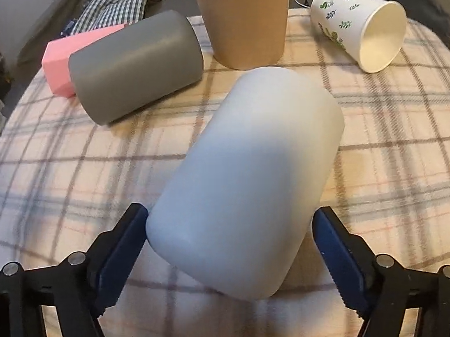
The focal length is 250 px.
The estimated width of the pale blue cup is 63 mm.
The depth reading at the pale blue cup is 96 mm.
